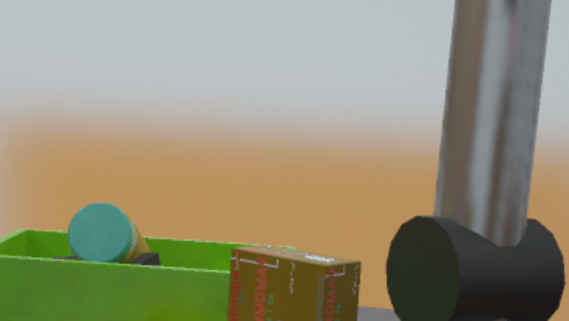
<question>From the spot at (515, 42), how far is the jar at (105, 235)?</question>
<answer>~39.9 cm</answer>
<question>From the spot at (327, 304), how far is the spot at (127, 287)?</question>
<answer>~27.8 cm</answer>
<question>From the spot at (34, 297), how far is the spot at (497, 295)?</question>
<answer>~40.8 cm</answer>
<question>From the spot at (44, 235), how far is the spot at (484, 111)?</question>
<answer>~47.5 cm</answer>
<question>Guess how far the jar at (105, 235) is from the lens.</question>
<answer>It's about 91.2 cm away.</answer>
<question>Compare the depth of the spot at (34, 297) and the spot at (327, 304). Which is farther?</question>
<answer>The spot at (34, 297) sits farther back.</answer>
<question>what depth is the spot at (44, 235) at</question>
<answer>Somewhere near 106.2 cm.</answer>
